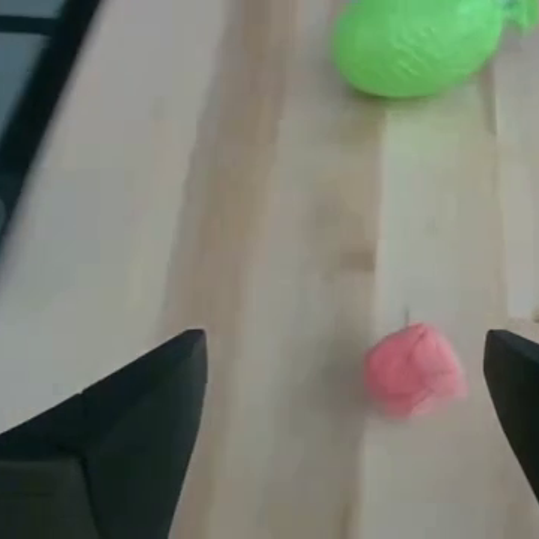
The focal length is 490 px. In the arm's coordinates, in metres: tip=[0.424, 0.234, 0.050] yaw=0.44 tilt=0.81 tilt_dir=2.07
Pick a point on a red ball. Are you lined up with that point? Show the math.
Red ball: at (413, 367)
Spot straight below the gripper: (355, 397)
Offset right in the image ≈ 0.017 m
Offset up in the image ≈ 0.004 m
Image right, in the arm's axes = (cos(yaw), sin(yaw)) = (cos(0.44), sin(0.44)) = (0.905, 0.426)
Image up, in the arm's axes = (-sin(yaw), cos(yaw)) = (-0.426, 0.905)
Move = offset right · image right + offset up · image up = 0.017 · (0.905, 0.426) + 0.004 · (-0.426, 0.905) = (0.014, 0.011) m
New position = tip + move = (0.424, 0.234) + (0.014, 0.011) = (0.438, 0.245) m
Distance to move = √(0.014² + 0.011²) = 0.018 m
Lined up (within 0.02 m)? 0.018 < 0.02, so yes
